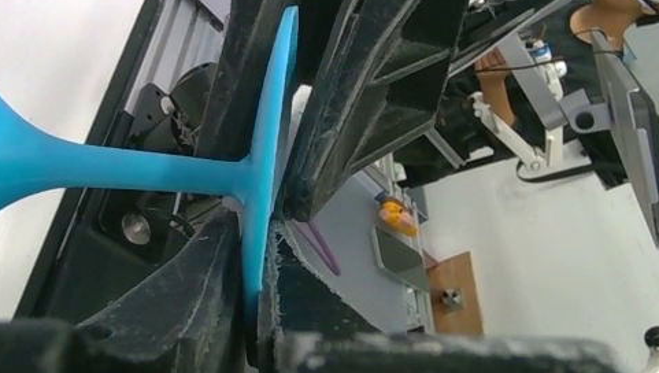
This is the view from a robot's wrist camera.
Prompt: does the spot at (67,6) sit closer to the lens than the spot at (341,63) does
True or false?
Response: False

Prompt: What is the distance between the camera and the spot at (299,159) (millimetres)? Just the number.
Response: 134

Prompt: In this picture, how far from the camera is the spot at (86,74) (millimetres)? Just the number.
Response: 548

